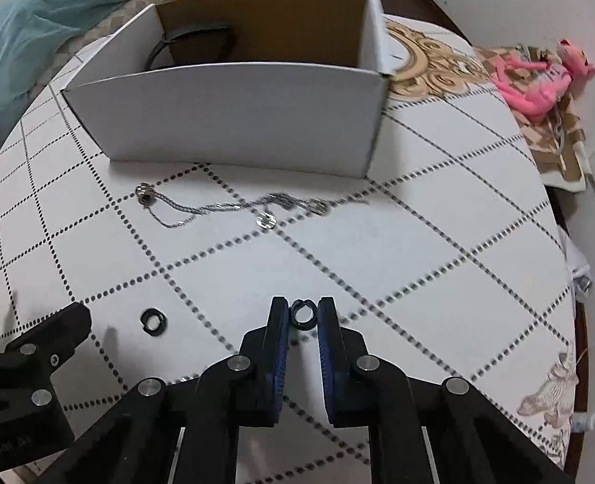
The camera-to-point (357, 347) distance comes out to 8.8 cm.
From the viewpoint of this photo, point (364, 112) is 11.5 cm away.
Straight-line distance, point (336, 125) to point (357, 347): 9.5 cm.
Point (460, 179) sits 15.9 cm from the camera.
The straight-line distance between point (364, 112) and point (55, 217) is 21.2 cm.
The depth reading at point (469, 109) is 18.8 cm.
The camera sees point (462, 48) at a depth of 23.7 cm.
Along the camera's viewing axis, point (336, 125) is 12.6 cm out.
